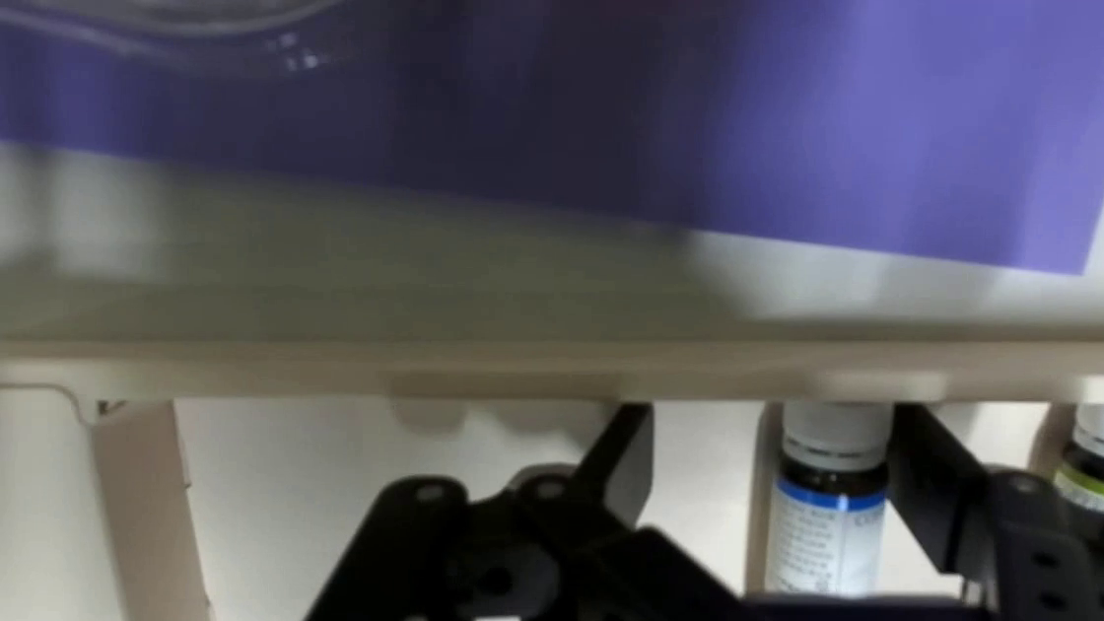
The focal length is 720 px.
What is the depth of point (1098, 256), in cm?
15.7
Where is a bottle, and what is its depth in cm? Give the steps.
Pixel: (830, 484)
Opposite edges: (771, 494), (884, 502)
Span in the image = √((884 - 771)² + (502 - 494)²) = 113 px
True span ≈ 2.3 cm
Depth = focal length × true span / span in the image = 720 × 2.3 / 113 = 14.7 cm
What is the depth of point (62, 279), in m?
0.133
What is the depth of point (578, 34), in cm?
13.0
